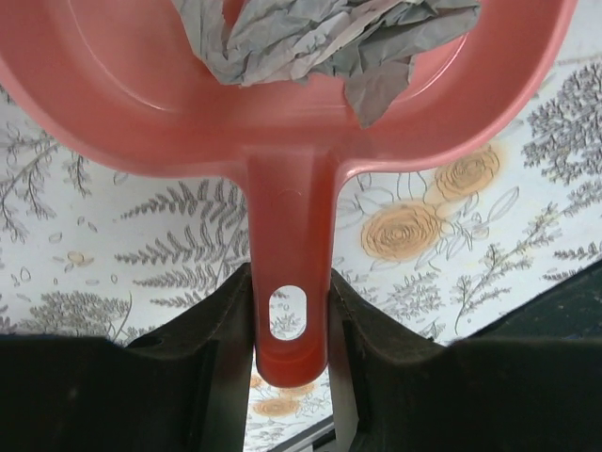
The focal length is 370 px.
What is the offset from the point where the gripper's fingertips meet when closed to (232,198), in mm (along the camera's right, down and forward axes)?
(-25, -31, 11)

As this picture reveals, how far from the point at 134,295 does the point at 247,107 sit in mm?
133

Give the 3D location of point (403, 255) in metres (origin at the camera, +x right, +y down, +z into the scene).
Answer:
(0.057, 0.014, 0.192)

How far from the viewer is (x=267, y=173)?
106mm

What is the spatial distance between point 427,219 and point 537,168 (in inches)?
1.99

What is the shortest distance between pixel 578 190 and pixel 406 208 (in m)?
0.080

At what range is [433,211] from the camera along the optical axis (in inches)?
6.77

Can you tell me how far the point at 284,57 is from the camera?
0.106m

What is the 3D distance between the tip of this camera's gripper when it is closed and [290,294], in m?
0.062

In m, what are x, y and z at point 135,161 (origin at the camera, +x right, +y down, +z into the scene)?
(-0.044, -0.019, 0.103)

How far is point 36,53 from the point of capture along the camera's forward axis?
0.095m

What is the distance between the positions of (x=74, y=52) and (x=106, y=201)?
0.066 meters

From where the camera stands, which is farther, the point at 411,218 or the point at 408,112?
the point at 411,218

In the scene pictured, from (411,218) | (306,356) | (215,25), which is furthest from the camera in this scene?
(411,218)

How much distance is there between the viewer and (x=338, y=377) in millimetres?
104

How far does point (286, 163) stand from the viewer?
10.6cm

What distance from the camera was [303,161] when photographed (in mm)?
106

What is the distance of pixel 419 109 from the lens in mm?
122

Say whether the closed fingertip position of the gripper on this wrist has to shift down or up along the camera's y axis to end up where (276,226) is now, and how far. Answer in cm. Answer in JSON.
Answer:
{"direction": "up", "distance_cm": 1.9}

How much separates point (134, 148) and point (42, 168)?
6.4cm

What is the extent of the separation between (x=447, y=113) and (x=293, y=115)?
4.8 centimetres

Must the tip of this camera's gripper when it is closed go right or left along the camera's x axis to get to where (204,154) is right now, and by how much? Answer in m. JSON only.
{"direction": "left", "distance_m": 0.025}

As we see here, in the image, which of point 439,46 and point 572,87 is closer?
point 439,46

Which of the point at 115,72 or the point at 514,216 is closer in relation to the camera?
the point at 115,72

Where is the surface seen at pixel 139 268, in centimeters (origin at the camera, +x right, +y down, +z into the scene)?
(-7.8, 2.0, 18.7)

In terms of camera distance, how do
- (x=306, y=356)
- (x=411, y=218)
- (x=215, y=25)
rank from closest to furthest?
(x=215, y=25) → (x=306, y=356) → (x=411, y=218)

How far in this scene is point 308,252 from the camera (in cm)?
11.5
